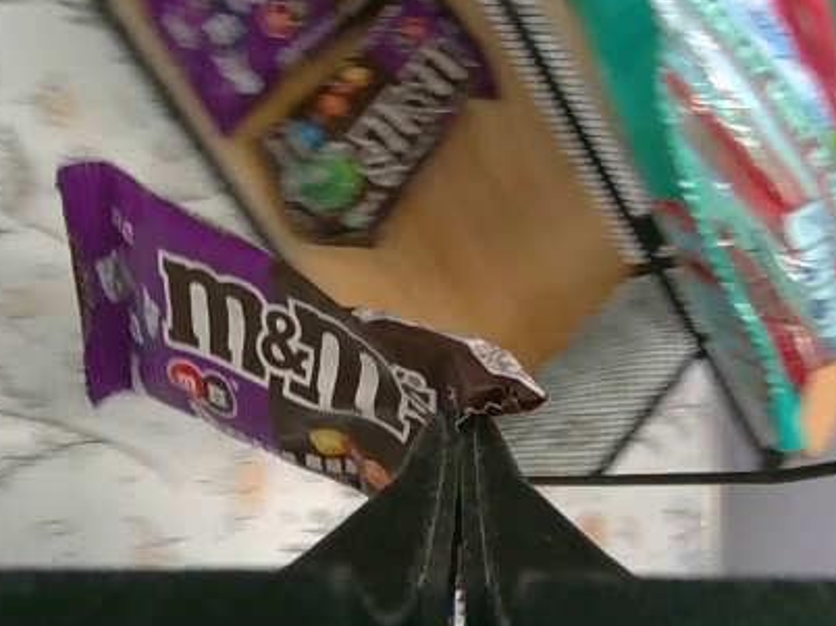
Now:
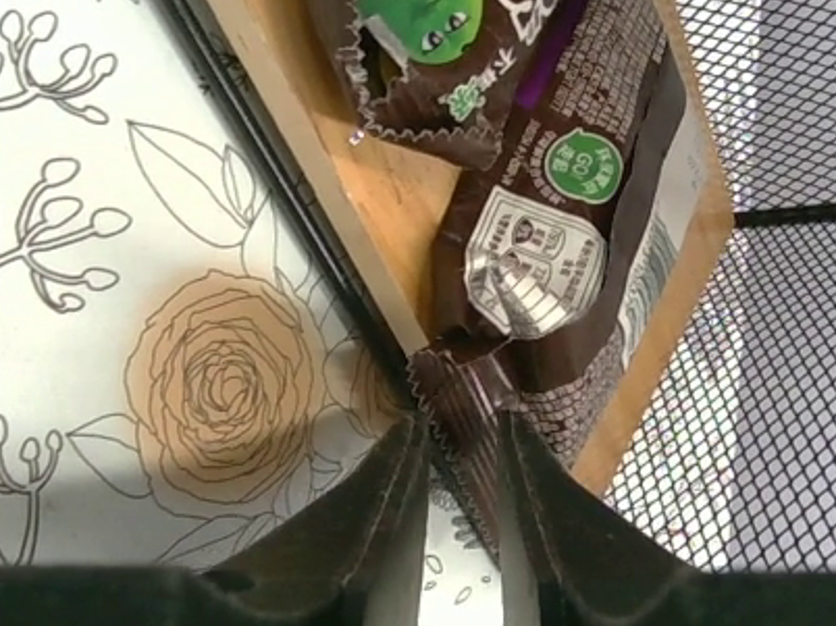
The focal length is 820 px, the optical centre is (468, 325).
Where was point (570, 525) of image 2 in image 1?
on the gripper
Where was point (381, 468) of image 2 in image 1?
on the gripper
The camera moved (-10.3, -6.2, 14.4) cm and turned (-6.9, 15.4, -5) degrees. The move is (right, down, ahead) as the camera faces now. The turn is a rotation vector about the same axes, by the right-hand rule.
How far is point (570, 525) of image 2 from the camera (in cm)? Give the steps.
Match in image 1: it moves with the camera, so can't triangulate
Depth ≈ 9.1 cm
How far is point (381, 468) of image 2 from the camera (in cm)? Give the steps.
Match in image 1: it moves with the camera, so can't triangulate
Depth ≈ 11.2 cm
